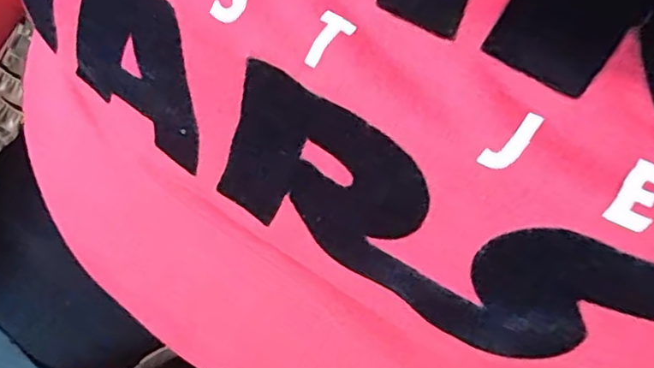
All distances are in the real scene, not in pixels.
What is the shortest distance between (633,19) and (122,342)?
247 millimetres

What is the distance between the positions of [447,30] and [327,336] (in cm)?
12.0

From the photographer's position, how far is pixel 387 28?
0.424ft

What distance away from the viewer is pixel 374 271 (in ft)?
0.529

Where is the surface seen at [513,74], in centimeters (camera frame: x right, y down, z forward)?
(3.3, -2.0, 12.4)

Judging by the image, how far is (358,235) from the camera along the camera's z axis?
0.155 meters

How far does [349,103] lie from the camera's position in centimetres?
13.2

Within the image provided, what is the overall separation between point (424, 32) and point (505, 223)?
42 millimetres

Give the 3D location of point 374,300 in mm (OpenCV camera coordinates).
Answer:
(12, 33, 172)

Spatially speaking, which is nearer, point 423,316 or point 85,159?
point 423,316

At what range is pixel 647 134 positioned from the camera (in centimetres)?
12.3

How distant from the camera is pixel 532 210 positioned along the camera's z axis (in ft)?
0.418

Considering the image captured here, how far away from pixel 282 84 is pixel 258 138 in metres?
0.022

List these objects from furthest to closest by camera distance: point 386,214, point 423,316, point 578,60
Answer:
point 423,316 > point 386,214 > point 578,60

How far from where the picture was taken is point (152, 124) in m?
0.174

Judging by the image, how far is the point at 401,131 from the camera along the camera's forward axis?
12.9cm

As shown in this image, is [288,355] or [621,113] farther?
[288,355]

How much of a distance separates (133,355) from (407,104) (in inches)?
8.43

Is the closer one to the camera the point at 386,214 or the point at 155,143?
the point at 386,214

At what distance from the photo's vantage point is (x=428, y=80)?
126 millimetres

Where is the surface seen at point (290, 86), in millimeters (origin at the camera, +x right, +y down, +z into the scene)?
(-9, -22, 136)

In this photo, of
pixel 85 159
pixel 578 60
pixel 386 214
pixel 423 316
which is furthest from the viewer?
pixel 85 159
